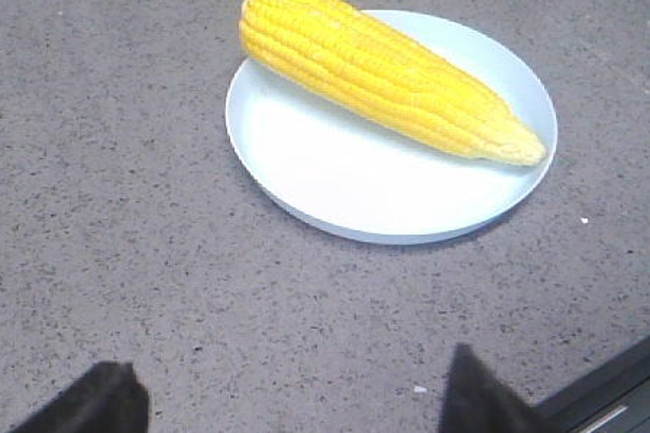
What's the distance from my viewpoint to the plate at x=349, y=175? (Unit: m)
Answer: 0.381 metres
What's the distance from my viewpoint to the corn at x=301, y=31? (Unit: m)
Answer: 0.380 metres
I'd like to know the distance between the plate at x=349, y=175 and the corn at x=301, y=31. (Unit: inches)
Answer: 3.2 inches
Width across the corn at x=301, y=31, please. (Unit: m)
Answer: 0.046 metres
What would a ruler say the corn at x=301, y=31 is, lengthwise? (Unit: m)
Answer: 0.183 metres
